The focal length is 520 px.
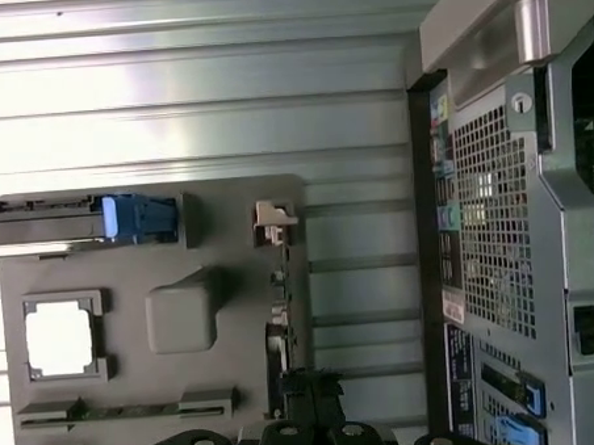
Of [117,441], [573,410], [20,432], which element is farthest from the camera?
[117,441]

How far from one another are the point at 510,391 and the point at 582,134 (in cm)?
18.8

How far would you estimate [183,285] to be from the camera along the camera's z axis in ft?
0.752

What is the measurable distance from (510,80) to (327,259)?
18.6 cm

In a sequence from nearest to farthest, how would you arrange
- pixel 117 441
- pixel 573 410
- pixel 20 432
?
pixel 573 410 < pixel 20 432 < pixel 117 441

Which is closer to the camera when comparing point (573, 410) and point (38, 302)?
point (573, 410)

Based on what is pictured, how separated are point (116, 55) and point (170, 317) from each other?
0.748 feet

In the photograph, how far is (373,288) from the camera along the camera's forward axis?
1.230ft

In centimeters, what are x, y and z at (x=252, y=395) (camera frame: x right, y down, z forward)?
(-3.2, 12.4, 36.5)

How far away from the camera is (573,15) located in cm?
21.3

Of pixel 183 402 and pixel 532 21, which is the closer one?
pixel 532 21

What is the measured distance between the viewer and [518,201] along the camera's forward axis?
9.66 inches

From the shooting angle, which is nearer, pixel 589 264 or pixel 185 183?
pixel 589 264

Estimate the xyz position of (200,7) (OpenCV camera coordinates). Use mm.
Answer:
(-69, -153, 370)

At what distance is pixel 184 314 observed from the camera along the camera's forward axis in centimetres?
22.5

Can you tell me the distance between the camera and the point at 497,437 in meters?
0.330

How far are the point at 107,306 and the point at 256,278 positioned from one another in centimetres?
10.8

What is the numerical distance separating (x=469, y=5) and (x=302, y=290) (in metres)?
0.208

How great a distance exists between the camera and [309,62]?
37.3 centimetres

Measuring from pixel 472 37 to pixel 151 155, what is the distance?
0.224m

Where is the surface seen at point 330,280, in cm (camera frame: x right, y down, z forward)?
(2.4, 4.2, 37.4)

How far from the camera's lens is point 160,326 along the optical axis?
0.224m

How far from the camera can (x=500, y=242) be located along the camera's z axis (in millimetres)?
267
